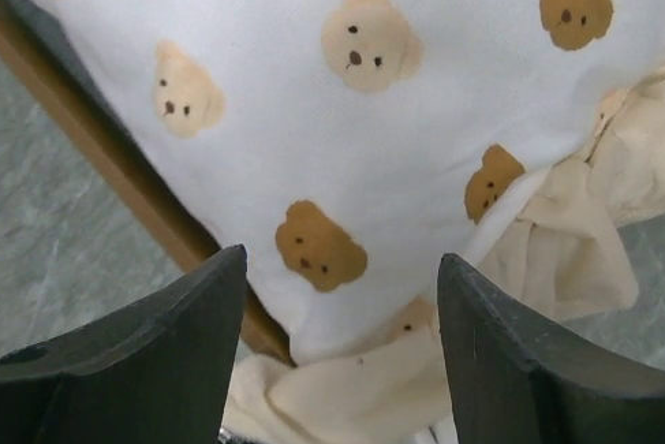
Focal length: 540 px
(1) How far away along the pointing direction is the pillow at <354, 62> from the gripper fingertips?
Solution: Along the tool axis, the pillow at <354, 62> sits beyond the tool tip by 8.1 cm.
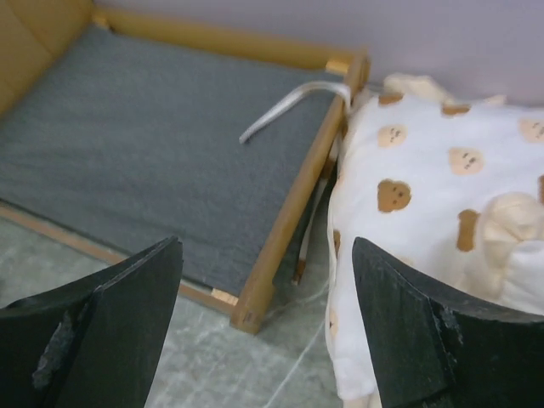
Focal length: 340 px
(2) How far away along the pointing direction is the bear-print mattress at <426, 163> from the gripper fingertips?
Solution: Along the tool axis, the bear-print mattress at <426, 163> sits beyond the tool tip by 17.3 cm.
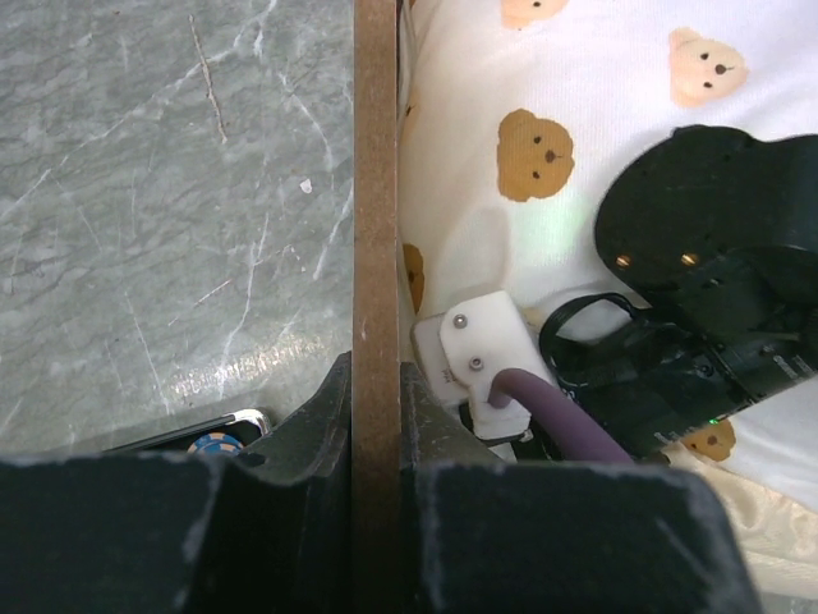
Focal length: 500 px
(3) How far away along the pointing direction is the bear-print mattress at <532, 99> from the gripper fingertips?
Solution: Along the tool axis, the bear-print mattress at <532, 99> sits beyond the tool tip by 11.5 cm.
